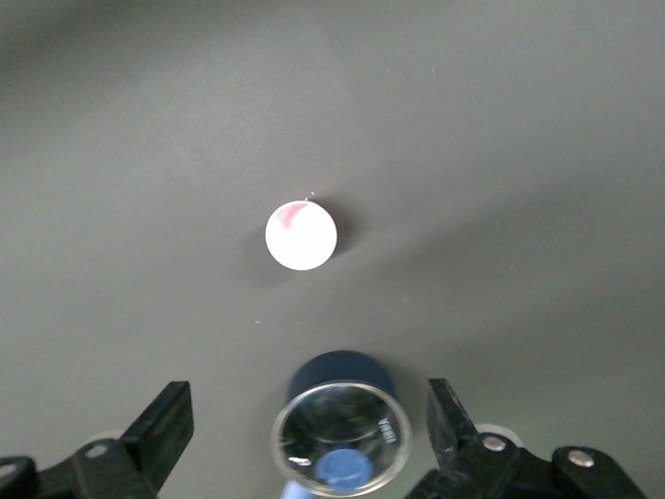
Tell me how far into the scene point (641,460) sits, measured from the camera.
The camera is 0.623 m from point (641,460).
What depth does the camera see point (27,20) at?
Point (27,20) sits about 0.446 m away.
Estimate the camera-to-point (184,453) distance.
Depth: 0.605 m.
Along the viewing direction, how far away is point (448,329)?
Depth: 0.558 m.
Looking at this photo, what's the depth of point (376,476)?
About 0.507 m.
